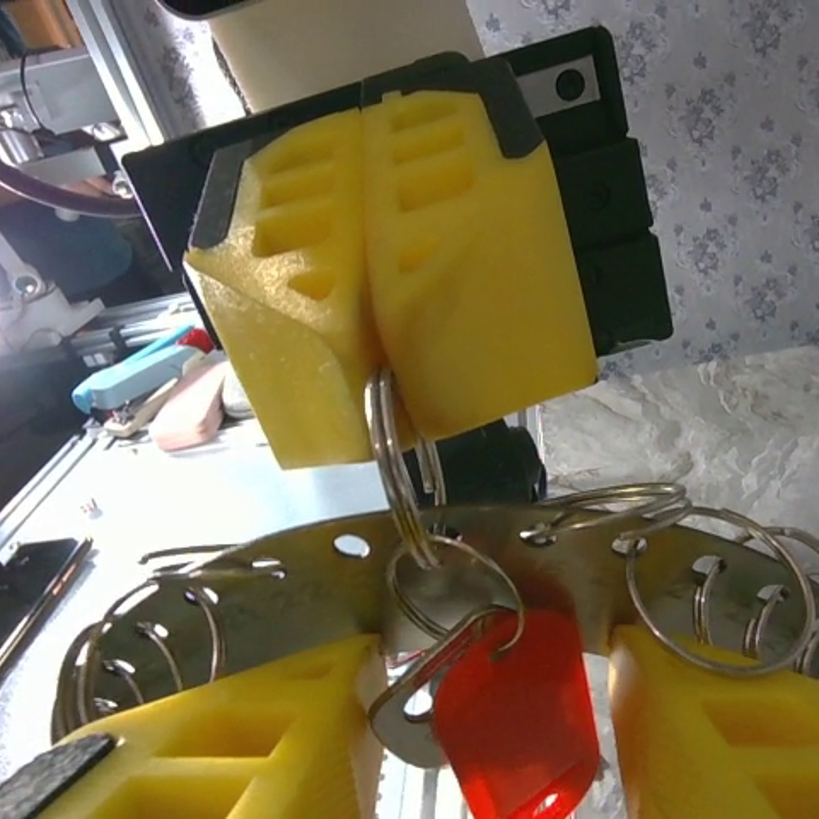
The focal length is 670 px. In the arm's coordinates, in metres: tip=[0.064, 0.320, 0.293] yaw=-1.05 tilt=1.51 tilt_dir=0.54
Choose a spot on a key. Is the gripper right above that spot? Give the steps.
Key: at (516, 691)
Going straight down, the gripper lands at: (499, 662)
Error right in the image ≈ 0.002 m
Error up in the image ≈ -0.006 m
Image right, in the arm's axes = (cos(yaw), sin(yaw)) = (cos(-1.05), sin(-1.05)) = (0.498, -0.867)
Image up, in the arm's axes = (-sin(yaw), cos(yaw)) = (0.867, 0.498)
Move = error right × image right + error up × image up = 0.002 × (0.498, -0.867) + (-0.006) × (0.867, 0.498) = (-0.004, -0.005) m
Target = tip + move = (0.064, 0.320) + (-0.004, -0.005) = (0.060, 0.315) m
Length of the move = √((-0.004)² + (-0.005)²) = 0.006 m
Lined up (within 0.02 m)? 0.006 < 0.02, so yes
